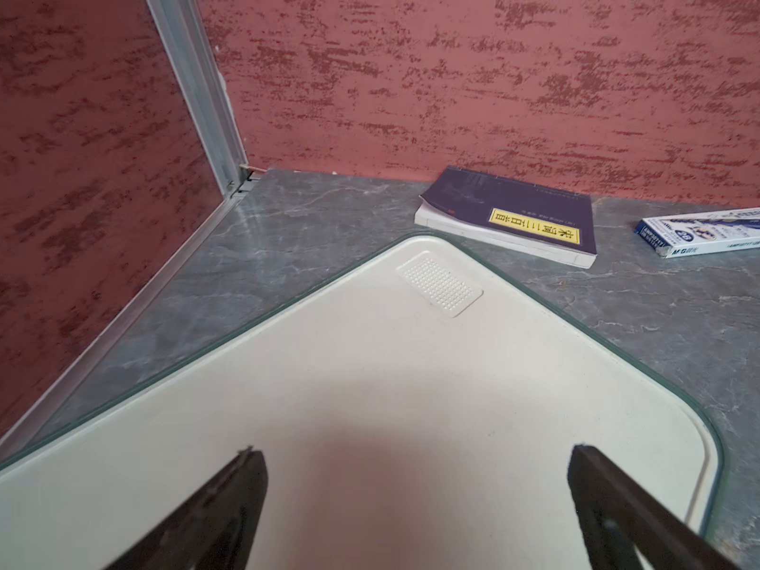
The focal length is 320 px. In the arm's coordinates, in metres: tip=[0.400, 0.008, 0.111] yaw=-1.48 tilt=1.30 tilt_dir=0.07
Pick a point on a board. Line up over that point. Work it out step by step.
Board: pixel (409, 345)
Spot straight below the gripper: (409, 542)
Gap right in the picture ≈ -0.002 m
Gap up in the picture ≈ 0.112 m
Picture right, in the arm's axes = (cos(yaw), sin(yaw)) = (cos(-1.48), sin(-1.48)) = (0.091, -0.996)
Picture up, in the arm's axes = (-sin(yaw), cos(yaw)) = (0.996, 0.091)
Move = gap right × picture right + gap up × picture up = -0.002 × (0.091, -0.996) + 0.112 × (0.996, 0.091) = (0.111, 0.012) m
Goal = tip + move = (0.400, 0.008) + (0.111, 0.012) = (0.511, 0.020) m
Length of the move = √(0.111² + 0.012²) = 0.112 m
Lined up before the move (within 0.02 m)? 0.112 ≥ 0.02, so no
